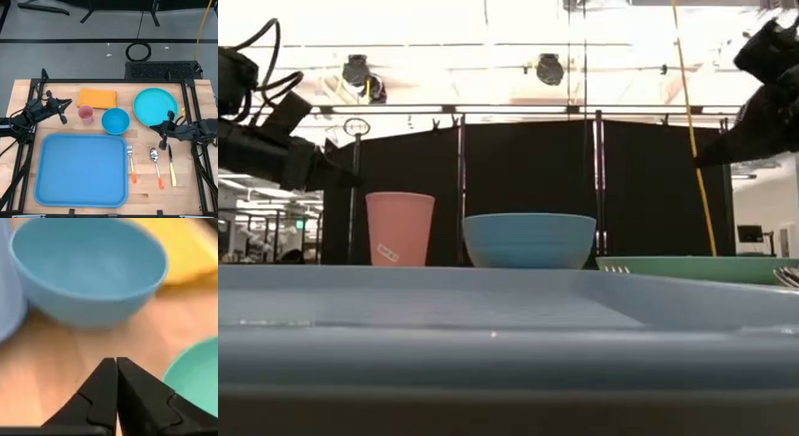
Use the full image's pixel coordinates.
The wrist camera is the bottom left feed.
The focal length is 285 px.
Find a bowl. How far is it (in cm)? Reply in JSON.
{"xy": [87, 264], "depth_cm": 32.6}
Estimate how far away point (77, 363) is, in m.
0.264
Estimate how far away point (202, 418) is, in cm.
6.1
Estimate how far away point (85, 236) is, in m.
0.323
